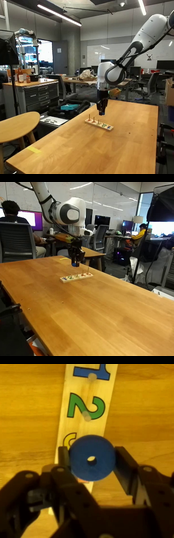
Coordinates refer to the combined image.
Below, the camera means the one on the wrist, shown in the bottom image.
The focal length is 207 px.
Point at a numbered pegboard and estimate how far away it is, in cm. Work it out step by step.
Location: (88, 389)
Endpoints: (61, 404), (109, 410)
Apparent size = √((109 - 61)² + (410 - 404)²) = 48 px
Real size ≈ 5.7 cm
Depth = focal length × real size / apparent size = 207 × 5.7 / 48 = 24.6 cm
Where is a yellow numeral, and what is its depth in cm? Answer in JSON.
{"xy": [66, 441], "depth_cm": 25.7}
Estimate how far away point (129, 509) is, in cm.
9.5
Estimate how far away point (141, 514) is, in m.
0.092
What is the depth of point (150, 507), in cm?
8.9
